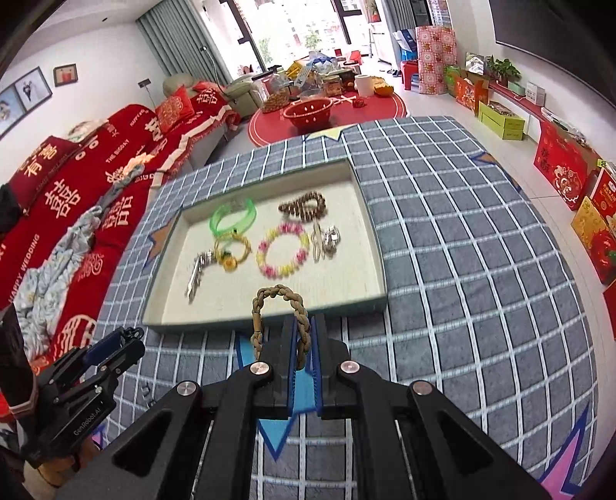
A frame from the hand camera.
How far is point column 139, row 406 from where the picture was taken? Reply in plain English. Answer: 21.4 cm, roughly.
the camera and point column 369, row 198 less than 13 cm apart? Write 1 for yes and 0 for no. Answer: 0
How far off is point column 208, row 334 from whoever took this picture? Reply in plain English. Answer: That's 24.9 cm.
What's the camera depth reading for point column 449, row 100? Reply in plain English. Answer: Estimated at 152.8 cm.
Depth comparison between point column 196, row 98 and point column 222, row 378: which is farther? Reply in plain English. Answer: I think point column 196, row 98.
